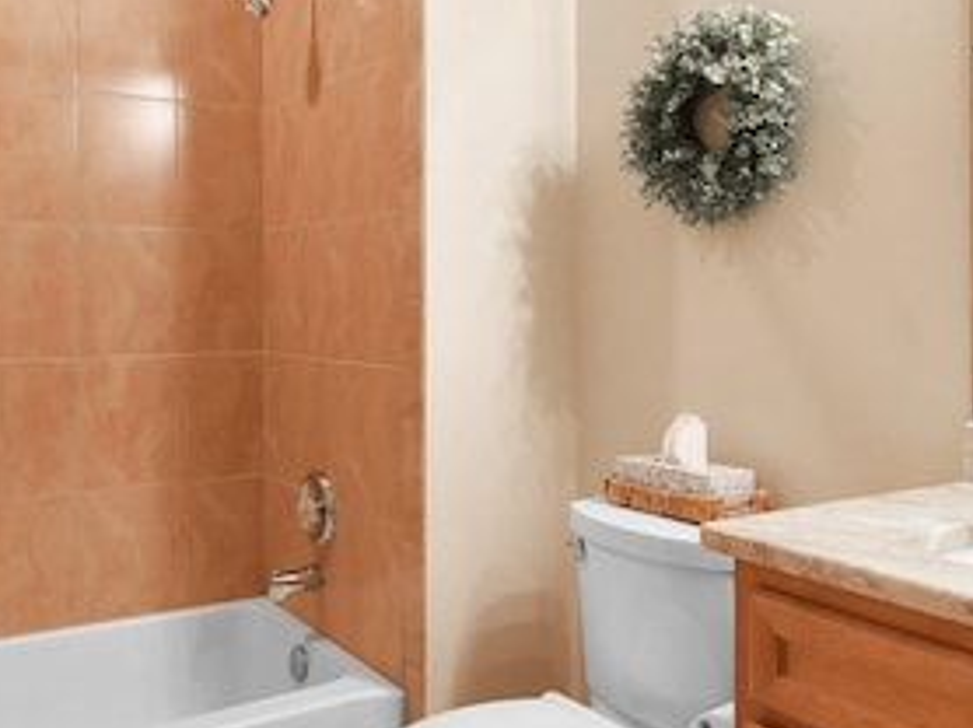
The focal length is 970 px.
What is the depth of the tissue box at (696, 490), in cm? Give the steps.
Edges: (603, 480), (769, 501)
Actual size ≈ 28.6 cm
Size in the image = sqrt((769 - 603)^2 + (501 - 480)^2) = 167 px
Depth = focal length * actual size / size in the image = 970 * 28.6 / 167 = 166.1 cm
